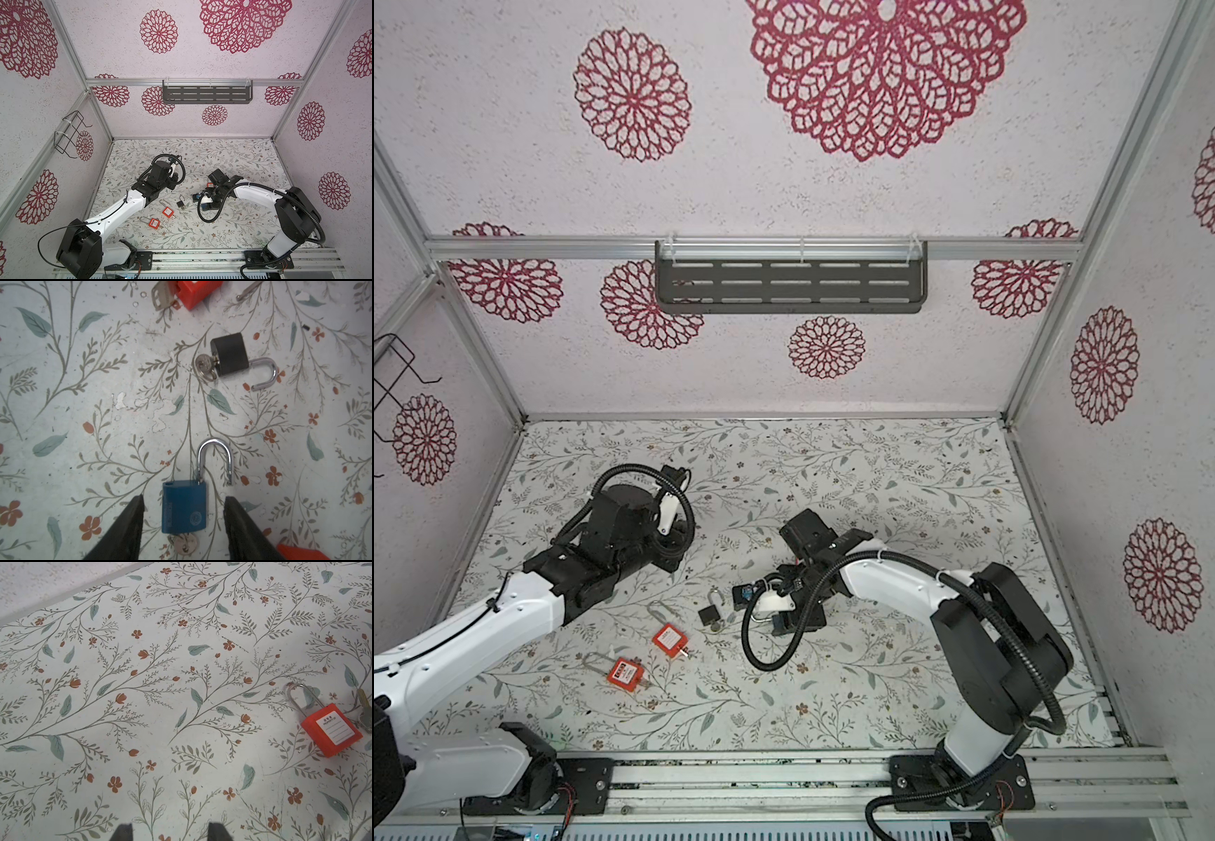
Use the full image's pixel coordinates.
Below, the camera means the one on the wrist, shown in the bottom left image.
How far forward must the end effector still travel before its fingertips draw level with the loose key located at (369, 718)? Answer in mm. About 175 mm, forward only.
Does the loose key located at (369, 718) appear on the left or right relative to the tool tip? For the loose key located at (369, 718), it's right.
